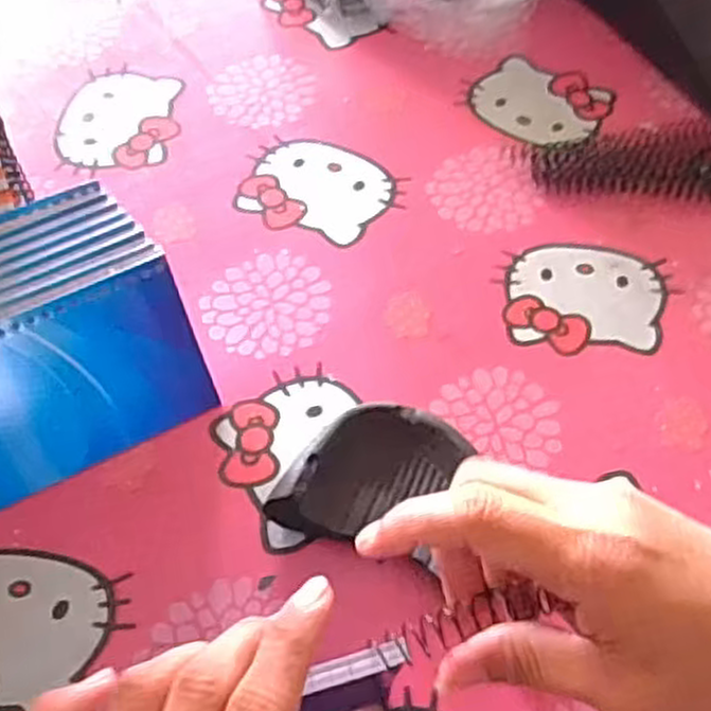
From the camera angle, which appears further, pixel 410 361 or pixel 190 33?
pixel 190 33

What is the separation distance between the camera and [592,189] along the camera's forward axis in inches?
18.55

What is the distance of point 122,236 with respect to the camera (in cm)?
35.6

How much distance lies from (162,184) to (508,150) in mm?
205

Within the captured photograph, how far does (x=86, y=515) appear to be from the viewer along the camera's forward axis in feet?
1.181

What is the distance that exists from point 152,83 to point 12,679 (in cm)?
35.2

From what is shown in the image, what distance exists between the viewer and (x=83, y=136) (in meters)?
0.480

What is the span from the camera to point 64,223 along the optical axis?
0.357m

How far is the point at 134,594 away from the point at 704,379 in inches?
11.45

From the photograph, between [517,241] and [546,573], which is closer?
[546,573]

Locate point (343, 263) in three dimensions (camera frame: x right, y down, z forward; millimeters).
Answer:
(-7, -50, 438)

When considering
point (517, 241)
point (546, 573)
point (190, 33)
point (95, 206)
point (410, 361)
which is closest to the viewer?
point (546, 573)

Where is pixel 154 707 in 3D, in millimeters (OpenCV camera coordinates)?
(-57, 98, 227)

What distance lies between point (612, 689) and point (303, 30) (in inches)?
17.68

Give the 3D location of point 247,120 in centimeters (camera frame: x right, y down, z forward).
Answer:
(-6.6, -14.3, 49.2)

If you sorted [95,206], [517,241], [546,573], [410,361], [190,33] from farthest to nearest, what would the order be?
[190,33], [517,241], [410,361], [95,206], [546,573]

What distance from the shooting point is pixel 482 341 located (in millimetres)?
417

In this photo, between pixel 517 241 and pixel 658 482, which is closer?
pixel 658 482

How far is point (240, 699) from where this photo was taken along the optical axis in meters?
0.218

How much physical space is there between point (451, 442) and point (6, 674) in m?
0.207

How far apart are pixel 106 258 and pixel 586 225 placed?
10.34 inches

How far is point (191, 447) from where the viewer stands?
37.9 cm

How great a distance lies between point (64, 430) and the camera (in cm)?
36.3
